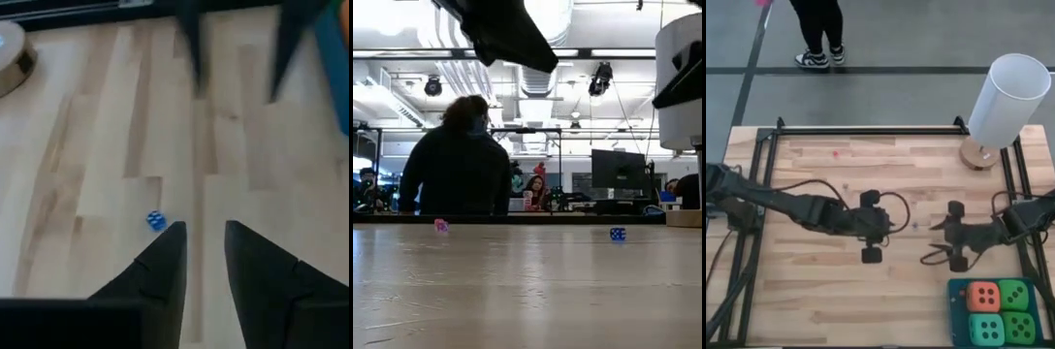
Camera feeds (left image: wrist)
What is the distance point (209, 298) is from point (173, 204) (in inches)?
3.72

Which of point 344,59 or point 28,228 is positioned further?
point 28,228

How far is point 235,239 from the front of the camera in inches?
3.55

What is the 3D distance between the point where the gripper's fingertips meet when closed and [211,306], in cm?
17.6

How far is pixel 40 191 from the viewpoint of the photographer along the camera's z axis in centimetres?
34.6

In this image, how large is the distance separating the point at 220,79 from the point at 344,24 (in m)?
0.142

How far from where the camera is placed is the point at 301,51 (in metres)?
0.394

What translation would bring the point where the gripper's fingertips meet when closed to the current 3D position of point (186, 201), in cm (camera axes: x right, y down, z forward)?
(0.1, 0.6, 20.3)

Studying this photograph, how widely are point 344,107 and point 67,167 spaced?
0.977 feet

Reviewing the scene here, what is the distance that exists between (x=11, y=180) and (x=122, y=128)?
0.140 m

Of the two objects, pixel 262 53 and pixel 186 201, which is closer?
pixel 186 201

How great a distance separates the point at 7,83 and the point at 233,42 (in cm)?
31.3

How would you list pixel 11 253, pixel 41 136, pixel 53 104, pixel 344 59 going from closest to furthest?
1. pixel 344 59
2. pixel 11 253
3. pixel 41 136
4. pixel 53 104

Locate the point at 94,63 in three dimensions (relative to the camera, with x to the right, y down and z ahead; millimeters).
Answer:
(-113, -156, 444)

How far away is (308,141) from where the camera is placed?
1.066ft

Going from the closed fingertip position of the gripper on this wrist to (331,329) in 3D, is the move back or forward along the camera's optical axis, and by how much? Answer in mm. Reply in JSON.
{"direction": "back", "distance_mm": 63}

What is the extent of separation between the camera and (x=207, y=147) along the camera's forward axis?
13.44 inches

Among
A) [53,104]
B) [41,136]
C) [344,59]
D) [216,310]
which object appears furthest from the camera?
[53,104]

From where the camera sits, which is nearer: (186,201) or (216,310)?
(216,310)

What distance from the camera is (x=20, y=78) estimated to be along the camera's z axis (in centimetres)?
44.2

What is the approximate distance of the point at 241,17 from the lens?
446 mm

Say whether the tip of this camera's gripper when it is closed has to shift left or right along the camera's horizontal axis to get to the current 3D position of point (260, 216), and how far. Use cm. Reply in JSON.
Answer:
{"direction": "right", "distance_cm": 6.9}

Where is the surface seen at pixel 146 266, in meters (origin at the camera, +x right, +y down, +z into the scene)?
(-0.006, 0.021, 0.071)

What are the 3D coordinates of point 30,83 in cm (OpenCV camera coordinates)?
(-20.2, -12.7, 44.3)

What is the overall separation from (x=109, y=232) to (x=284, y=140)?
8.01 inches

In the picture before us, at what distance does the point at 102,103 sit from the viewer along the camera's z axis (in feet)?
1.314

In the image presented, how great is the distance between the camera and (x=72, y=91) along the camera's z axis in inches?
16.58
